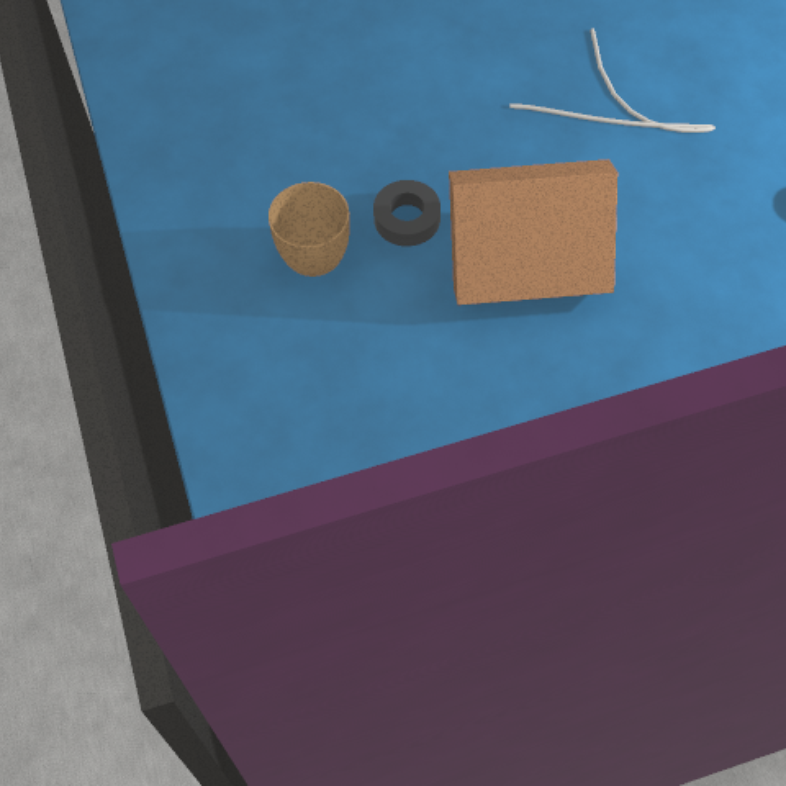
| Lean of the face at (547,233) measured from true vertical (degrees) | 32 |
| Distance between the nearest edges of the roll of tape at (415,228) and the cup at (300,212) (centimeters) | 3 |
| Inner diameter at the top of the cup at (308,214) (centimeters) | 7 |
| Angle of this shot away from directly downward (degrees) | 28 |
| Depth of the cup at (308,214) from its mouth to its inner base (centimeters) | 5 |
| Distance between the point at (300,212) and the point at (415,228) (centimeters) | 11 |
